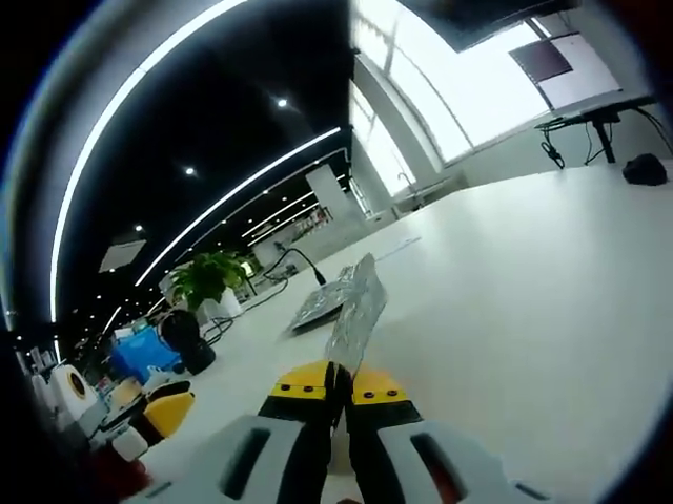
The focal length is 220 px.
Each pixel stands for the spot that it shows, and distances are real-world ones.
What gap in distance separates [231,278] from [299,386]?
2.766 ft

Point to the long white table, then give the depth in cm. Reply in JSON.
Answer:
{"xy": [526, 305], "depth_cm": 13.0}

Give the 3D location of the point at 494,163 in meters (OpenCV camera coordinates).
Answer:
(1.014, -0.661, 1.192)

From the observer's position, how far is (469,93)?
39.23 inches

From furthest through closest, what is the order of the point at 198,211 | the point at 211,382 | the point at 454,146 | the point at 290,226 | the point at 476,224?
the point at 290,226 → the point at 198,211 → the point at 454,146 → the point at 476,224 → the point at 211,382

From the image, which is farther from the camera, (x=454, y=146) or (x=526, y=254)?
(x=454, y=146)

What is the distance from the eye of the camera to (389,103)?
1921 millimetres

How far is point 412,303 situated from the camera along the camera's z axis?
9.41 inches

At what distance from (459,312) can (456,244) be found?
181 millimetres

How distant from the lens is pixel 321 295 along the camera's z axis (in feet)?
1.289

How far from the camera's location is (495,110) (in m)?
0.902

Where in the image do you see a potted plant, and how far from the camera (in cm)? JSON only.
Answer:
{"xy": [210, 279], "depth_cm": 75.2}

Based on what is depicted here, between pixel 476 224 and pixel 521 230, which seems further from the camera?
pixel 476 224

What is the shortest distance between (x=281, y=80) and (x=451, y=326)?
312.5 centimetres

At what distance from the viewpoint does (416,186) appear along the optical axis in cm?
271.7

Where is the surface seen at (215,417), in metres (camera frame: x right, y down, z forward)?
(-0.156, 0.187, 0.176)

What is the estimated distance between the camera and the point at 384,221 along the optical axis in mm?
2998

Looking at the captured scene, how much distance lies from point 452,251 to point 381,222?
2776 mm

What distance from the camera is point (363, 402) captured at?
0.073 m

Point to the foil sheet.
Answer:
[355, 310]
